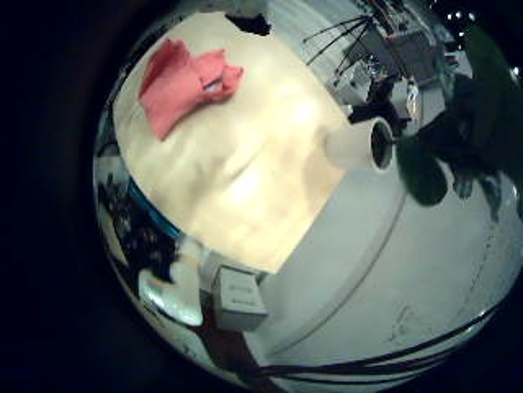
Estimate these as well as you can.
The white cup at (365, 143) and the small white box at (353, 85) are 150 cm apart.
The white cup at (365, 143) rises 21 cm from the work surface.
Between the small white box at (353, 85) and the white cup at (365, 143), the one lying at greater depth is the small white box.
